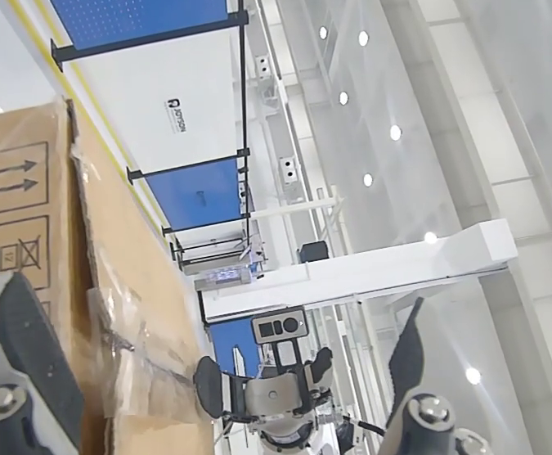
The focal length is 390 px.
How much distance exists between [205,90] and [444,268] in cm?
572.5

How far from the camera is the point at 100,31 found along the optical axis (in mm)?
2269

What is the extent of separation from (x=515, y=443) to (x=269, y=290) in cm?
488.8

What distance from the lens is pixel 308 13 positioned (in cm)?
930.6

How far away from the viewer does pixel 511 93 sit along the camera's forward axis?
763.0cm

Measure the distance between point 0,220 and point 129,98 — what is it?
2.91m

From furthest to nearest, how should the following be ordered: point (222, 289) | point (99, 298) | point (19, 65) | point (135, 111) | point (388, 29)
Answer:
point (388, 29) > point (222, 289) > point (135, 111) > point (19, 65) > point (99, 298)

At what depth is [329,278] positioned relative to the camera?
700.8 centimetres

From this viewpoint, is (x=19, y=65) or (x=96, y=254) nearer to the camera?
(x=96, y=254)

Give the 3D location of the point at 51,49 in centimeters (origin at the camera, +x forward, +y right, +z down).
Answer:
(224.1, -130.1, -104.1)

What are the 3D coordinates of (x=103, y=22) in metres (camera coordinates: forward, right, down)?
(2.225, -0.966, -1.151)

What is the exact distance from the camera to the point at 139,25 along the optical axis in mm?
2308

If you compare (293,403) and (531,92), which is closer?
(293,403)

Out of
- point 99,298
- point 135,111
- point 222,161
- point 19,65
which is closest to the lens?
point 99,298

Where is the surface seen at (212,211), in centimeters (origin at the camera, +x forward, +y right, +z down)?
(453.6, -72.7, -18.2)

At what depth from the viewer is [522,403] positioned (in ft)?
21.79

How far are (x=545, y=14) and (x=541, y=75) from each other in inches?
36.55

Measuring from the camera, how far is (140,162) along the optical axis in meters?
3.47

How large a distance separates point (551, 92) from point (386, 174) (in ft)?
9.76

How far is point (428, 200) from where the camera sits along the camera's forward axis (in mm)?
8195

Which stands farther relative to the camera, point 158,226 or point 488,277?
point 488,277

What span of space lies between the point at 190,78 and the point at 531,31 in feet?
22.59

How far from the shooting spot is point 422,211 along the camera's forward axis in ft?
27.07
